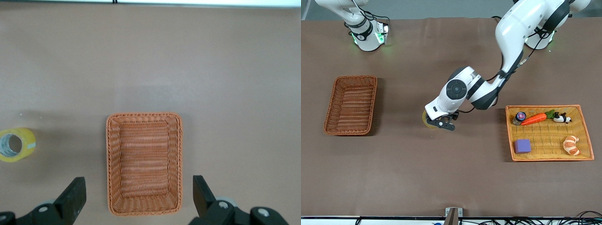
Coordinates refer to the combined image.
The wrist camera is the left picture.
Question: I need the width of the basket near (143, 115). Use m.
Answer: 0.243 m wide.

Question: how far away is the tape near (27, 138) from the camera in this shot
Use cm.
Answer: I'd estimate 59.0 cm.

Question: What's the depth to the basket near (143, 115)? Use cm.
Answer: About 59.9 cm from the camera.

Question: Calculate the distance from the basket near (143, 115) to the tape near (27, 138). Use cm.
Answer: approx 38.8 cm

